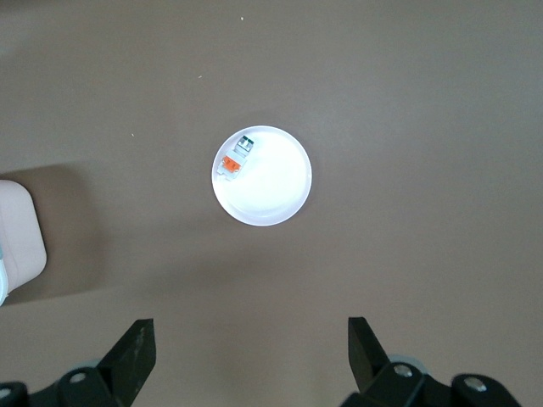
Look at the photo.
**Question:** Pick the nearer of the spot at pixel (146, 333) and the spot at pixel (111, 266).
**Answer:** spot at pixel (146, 333)

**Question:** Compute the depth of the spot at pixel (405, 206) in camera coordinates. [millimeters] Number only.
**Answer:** 625

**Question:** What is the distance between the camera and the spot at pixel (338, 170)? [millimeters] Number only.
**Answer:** 620

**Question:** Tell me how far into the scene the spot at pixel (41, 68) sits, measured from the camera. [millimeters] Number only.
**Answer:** 608

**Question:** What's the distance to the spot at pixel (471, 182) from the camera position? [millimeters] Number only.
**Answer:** 618

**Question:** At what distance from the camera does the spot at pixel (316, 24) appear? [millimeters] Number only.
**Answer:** 590

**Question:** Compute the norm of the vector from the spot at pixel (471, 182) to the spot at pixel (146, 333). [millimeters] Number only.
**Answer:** 650

